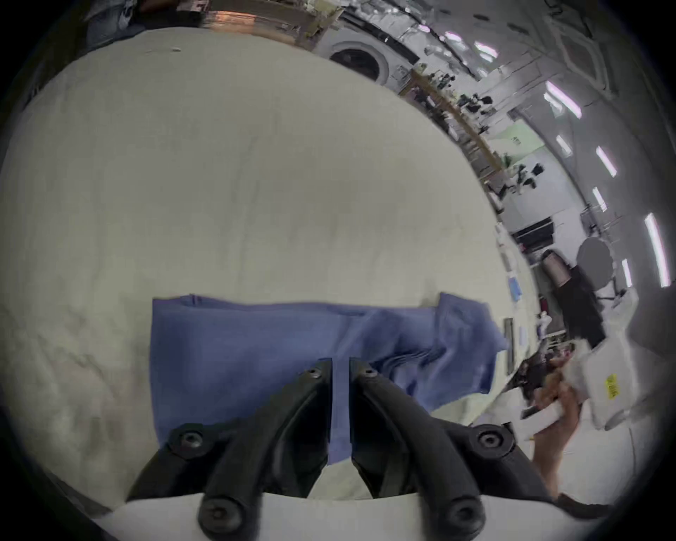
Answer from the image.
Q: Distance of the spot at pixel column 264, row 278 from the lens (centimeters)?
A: Depth: 15.3cm.
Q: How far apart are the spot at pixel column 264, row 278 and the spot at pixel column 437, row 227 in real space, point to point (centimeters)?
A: Roughly 30.9cm.
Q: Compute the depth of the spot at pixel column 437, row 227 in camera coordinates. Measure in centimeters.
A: I'd estimate 33.0cm.
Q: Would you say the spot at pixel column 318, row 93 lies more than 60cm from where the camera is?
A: No.
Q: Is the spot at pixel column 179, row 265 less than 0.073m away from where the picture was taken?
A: No.
